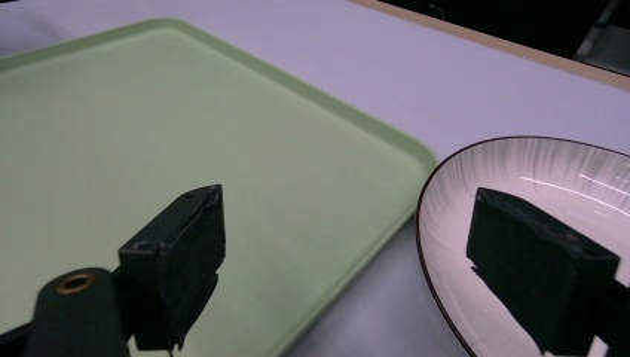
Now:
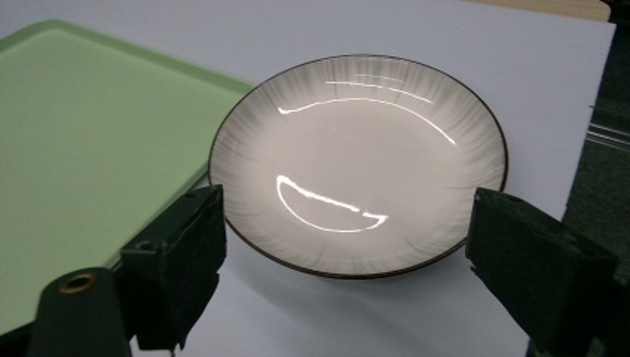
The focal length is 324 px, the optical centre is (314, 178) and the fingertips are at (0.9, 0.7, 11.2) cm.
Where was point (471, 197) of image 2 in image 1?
out of view
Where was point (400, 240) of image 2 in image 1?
out of view
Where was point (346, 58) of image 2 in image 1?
[559, 142]
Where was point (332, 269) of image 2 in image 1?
out of view
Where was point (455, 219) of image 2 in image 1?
out of view
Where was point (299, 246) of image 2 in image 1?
out of view
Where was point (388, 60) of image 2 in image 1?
[616, 154]
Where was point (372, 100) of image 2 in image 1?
[583, 197]
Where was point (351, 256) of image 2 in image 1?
out of view
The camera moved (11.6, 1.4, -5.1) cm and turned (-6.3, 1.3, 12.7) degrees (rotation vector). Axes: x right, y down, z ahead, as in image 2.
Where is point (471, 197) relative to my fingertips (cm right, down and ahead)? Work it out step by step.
Same point in image 1: out of view, so can't triangulate
Depth ~ 19.6 cm
Right of the camera = (x - centre x) * depth / focal length = (471 - 314) * 19.6 / 324 = 9.5 cm
Down from the camera = (y - centre y) * depth / focal length = (197 - 178) * 19.6 / 324 = 1.1 cm
Offset = (right, down, depth) - fingertips = (9.5, 1.1, 19.6) - (0.9, 0.7, 11.2) = (8.6, 0.4, 8.4) cm
Is that point where the fingertips would close? no
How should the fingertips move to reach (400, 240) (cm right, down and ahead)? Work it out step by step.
Same point in image 1: out of view, so can't triangulate
Depth ~ 18.8 cm
Right of the camera = (x - centre x) * depth / focal length = (400 - 314) * 18.8 / 324 = 5.0 cm
Down from the camera = (y - centre y) * depth / focal length = (240 - 178) * 18.8 / 324 = 3.6 cm
Offset = (right, down, depth) - fingertips = (5.0, 3.6, 18.8) - (0.9, 0.7, 11.2) = (4.1, 2.9, 7.6) cm
Is that point where the fingertips would close? no
